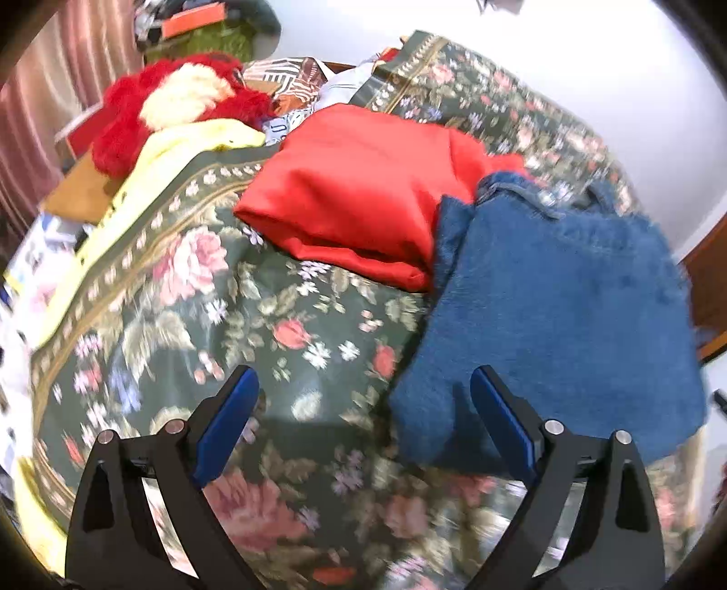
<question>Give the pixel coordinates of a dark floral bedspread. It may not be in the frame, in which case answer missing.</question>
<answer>[236, 327]</answer>
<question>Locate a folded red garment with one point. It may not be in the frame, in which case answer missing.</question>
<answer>[359, 200]</answer>
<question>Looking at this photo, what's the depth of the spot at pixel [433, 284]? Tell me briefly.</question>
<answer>The camera sees the spot at pixel [433, 284] at a depth of 18.5 centimeters.</answer>
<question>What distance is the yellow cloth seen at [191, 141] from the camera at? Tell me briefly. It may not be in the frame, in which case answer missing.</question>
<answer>The yellow cloth seen at [191, 141] has a depth from the camera of 24.3 centimeters.</answer>
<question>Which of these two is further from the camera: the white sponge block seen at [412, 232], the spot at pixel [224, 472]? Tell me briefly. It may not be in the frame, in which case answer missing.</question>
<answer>missing</answer>
